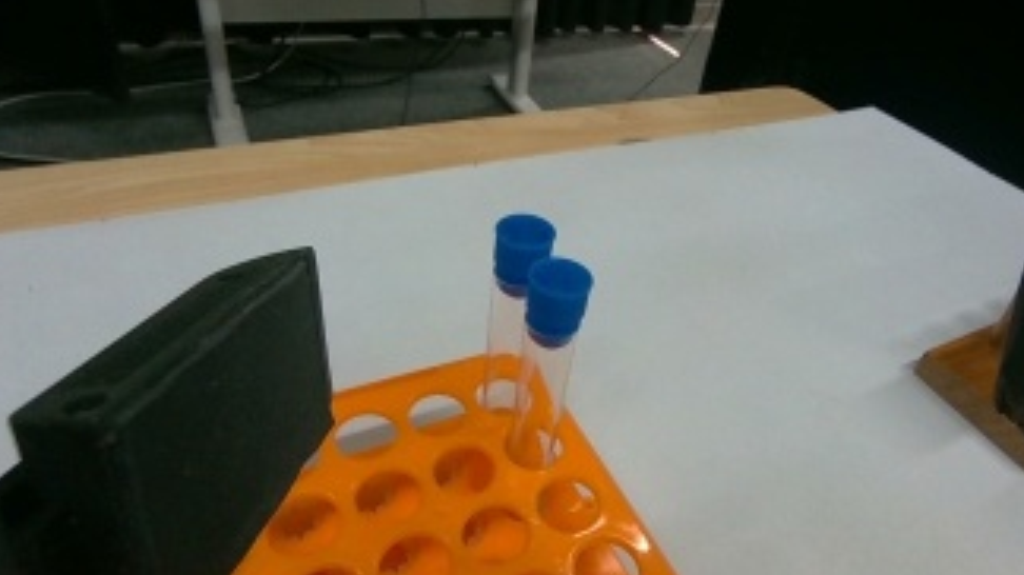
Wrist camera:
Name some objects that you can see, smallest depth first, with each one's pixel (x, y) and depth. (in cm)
test tube with blue cap: [560, 289], 17.1 cm
test tube with blue cap: [523, 238], 18.6 cm

